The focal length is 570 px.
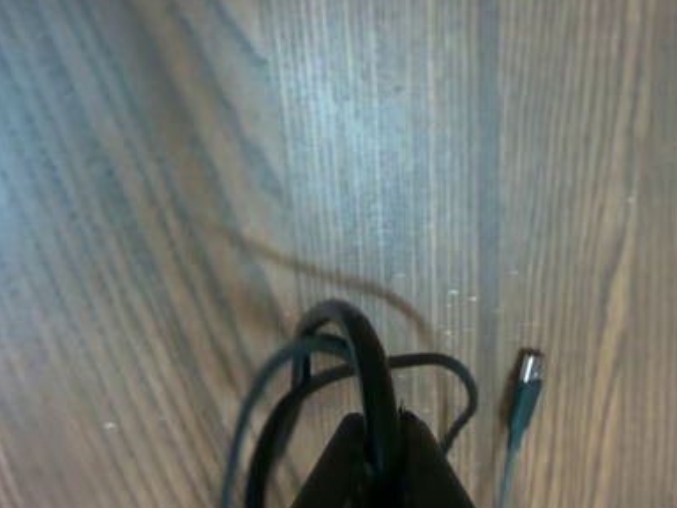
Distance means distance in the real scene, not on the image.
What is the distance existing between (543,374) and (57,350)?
21.7cm

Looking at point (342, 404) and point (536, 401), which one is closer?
point (342, 404)

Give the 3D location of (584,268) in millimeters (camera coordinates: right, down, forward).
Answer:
(118, 7, 264)

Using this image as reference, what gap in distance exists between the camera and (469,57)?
220mm

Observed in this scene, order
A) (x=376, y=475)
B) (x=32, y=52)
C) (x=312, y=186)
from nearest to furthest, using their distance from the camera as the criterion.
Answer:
(x=376, y=475), (x=32, y=52), (x=312, y=186)

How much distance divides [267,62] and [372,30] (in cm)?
4.1

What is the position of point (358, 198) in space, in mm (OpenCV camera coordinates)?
(9, -22, 230)

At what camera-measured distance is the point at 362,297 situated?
245 mm

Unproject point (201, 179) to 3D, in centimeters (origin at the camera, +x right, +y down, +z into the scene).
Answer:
(-5.0, -2.8, 21.6)

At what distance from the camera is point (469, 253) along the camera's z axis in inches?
9.79

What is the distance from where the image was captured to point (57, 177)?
0.21 m

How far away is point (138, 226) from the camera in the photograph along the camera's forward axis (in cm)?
21.8

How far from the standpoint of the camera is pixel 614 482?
12.51 inches

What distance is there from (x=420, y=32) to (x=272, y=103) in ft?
0.20

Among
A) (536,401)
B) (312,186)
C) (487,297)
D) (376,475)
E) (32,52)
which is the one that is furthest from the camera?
(536,401)

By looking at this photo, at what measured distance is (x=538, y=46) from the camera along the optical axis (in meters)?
0.22

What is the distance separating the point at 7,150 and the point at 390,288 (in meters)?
0.15

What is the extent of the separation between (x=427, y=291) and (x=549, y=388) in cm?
9.2

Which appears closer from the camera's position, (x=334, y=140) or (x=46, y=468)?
(x=334, y=140)

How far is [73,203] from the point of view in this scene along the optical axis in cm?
21.1

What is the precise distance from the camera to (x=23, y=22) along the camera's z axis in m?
0.19

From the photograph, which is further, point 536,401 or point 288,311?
point 536,401

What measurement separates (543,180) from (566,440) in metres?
0.15
